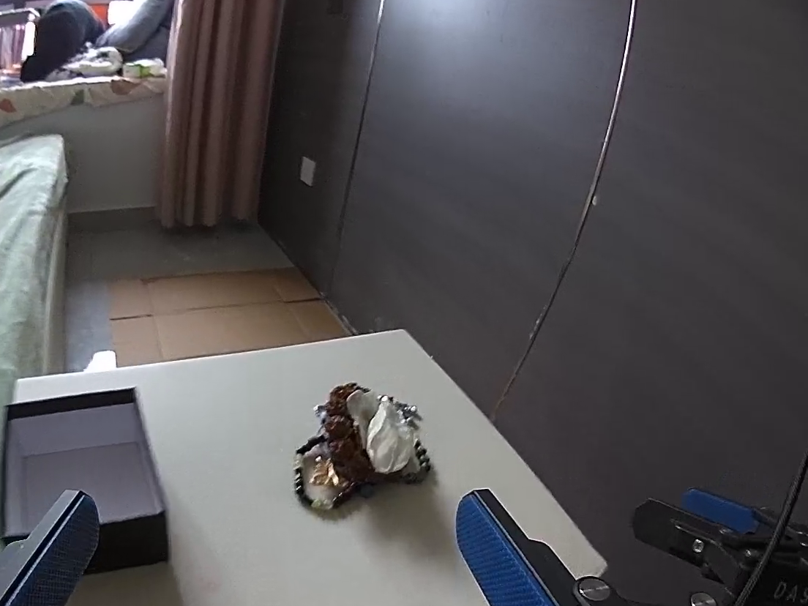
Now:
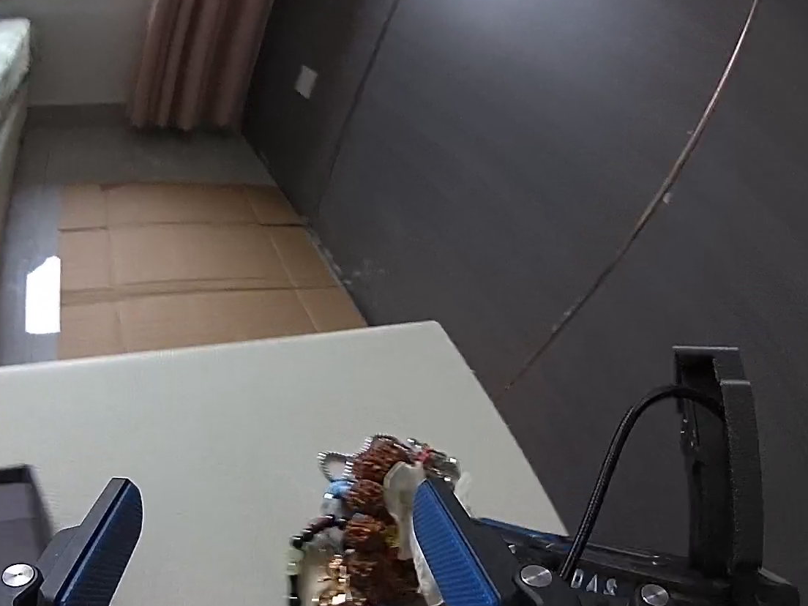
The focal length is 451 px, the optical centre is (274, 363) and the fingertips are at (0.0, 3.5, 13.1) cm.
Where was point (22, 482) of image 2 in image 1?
[131, 403]
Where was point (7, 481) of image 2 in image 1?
[121, 401]
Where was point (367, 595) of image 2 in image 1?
[349, 479]
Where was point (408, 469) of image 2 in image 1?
[364, 395]
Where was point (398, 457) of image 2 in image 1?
[356, 388]
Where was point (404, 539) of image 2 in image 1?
[363, 434]
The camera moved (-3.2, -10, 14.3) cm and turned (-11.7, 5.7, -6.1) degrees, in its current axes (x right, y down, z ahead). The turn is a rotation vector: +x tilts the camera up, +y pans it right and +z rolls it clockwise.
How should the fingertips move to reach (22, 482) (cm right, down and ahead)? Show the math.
In image 1: (131, 403)
Lens distortion: too large to triangulate
Estimated depth ≈ 16.3 cm
Right of the camera ≈ -10.6 cm
Down from the camera ≈ 5.0 cm
From the fingertips = (right, down, depth) - fingertips = (-10.6, 5.0, 16.3) - (0.0, 3.5, 13.1) = (-10.6, 1.5, 3.2) cm
Between the fingers? no
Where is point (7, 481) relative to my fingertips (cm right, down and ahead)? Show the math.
In image 1: (121, 401)
Lens distortion: too large to triangulate
Estimated depth ≈ 16.0 cm
Right of the camera ≈ -11.1 cm
Down from the camera ≈ 4.9 cm
From the fingertips = (right, down, depth) - fingertips = (-11.1, 4.9, 16.0) - (0.0, 3.5, 13.1) = (-11.1, 1.4, 2.9) cm
Between the fingers? no
